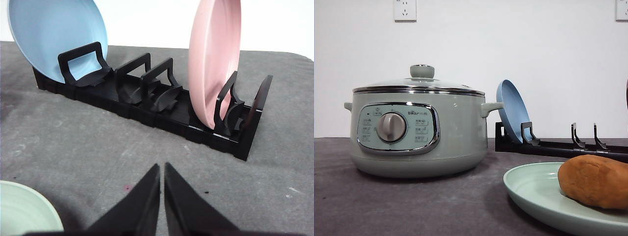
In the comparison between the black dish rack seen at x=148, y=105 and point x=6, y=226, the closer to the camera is point x=6, y=226.
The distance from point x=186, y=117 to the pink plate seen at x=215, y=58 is 10 centimetres.
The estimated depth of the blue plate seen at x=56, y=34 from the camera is 42 centimetres.
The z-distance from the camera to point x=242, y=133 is 30 centimetres.
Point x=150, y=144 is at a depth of 32 centimetres.
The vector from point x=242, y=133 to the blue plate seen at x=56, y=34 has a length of 37 centimetres.
